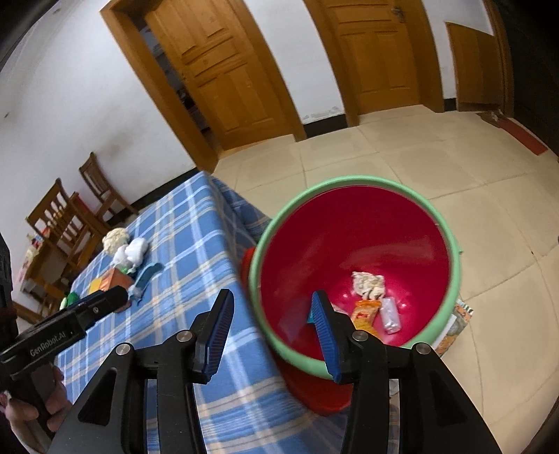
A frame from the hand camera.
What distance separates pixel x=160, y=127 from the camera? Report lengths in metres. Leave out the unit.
1.462
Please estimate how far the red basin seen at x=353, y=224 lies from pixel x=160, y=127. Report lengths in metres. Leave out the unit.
1.824
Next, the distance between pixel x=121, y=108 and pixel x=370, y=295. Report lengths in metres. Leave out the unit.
2.132
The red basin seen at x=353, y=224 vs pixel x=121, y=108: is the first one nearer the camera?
Yes
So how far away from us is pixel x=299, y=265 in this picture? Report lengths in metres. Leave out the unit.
0.345
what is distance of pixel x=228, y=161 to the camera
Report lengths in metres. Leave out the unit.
1.858
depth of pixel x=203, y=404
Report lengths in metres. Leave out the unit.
0.134
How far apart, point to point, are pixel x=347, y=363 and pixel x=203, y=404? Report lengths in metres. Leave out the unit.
0.146
